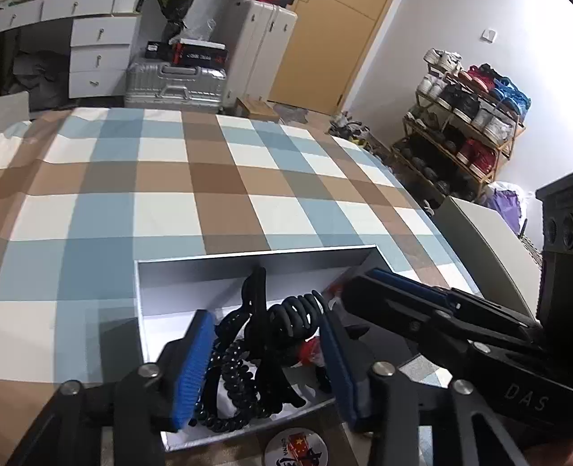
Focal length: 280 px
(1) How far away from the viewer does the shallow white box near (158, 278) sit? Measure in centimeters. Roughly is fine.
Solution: 14 cm
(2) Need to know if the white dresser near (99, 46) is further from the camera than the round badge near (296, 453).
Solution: yes
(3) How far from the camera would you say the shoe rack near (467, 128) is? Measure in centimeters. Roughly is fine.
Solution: 121 cm
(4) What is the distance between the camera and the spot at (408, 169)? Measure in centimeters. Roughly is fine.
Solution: 157 cm
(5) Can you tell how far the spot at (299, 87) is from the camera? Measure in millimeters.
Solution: 2020 mm
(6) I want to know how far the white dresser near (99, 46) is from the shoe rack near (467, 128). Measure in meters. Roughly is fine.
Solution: 1.96 m
